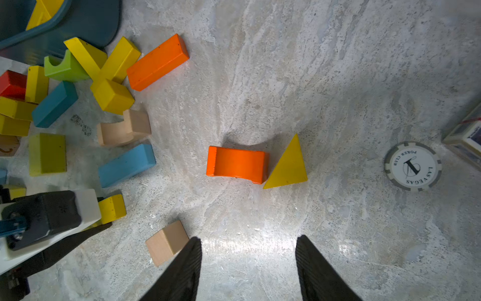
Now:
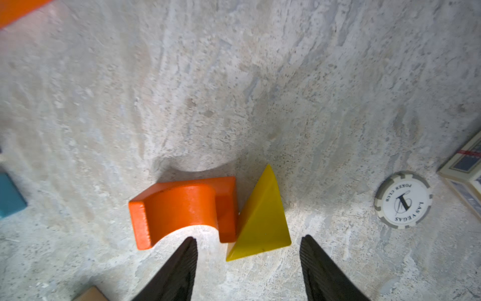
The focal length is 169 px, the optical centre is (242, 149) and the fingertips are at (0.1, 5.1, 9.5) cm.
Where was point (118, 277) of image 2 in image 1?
[194, 216]
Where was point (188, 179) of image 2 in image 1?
[242, 148]
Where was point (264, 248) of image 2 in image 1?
[288, 181]
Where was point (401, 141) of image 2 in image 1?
[401, 117]
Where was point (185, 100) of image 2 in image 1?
[244, 100]
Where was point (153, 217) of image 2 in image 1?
[219, 159]
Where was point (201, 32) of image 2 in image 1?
[255, 63]
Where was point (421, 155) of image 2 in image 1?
[422, 128]
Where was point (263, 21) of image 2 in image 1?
[290, 53]
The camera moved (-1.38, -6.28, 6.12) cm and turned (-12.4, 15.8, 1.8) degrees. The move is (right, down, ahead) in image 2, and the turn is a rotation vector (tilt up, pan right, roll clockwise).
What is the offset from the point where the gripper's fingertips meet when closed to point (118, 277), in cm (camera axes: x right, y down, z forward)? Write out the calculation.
In image 1: (194, 216)
Lens distortion: small
Corrected for the turn = (194, 216) rotated by (12.4, -15.8, -1.8) degrees = (145, 184)
Shift in y = 184 - 277 = -93 px
Pixels from centre = 184 - 149 = 35 px
Depth = (focal length × move down - pixels from centre × move ahead) / shift = (169 × (-6.28) - 35 × 6.12) / (-93) = (-1061.32 - 214.2) / (-93) = -1275.52 / (-93) = 13.7 cm
Right of the camera ≈ -10.1 cm
Down from the camera ≈ 9.7 cm
From the fingertips = (right, down, depth) - fingertips = (-10.1, 9.7, 13.7) - (0.1, 5.1, 9.5) = (-10.2, 4.6, 4.2) cm
Between the fingers? no
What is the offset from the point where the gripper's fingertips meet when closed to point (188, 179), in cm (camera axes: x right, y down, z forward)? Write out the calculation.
In image 1: (242, 148)
Lens distortion: small
Corrected for the turn = (242, 148) rotated by (12.4, -15.8, -1.8) degrees = (193, 111)
Shift in y = 111 - 179 = -68 px
Pixels from centre = 111 - 149 = -38 px
Depth = (focal length × move down - pixels from centre × move ahead) / shift = (169 × (-6.28) - (-38) × 6.12) / (-68) = (-1061.32 - (-232.56)) / (-68) = -828.76 / (-68) = 12.2 cm
Right of the camera ≈ -4.0 cm
Down from the camera ≈ 2.0 cm
From the fingertips = (right, down, depth) - fingertips = (-4.0, 2.0, 12.2) - (0.1, 5.1, 9.5) = (-4.1, -3.1, 2.7) cm
Between the fingers? no
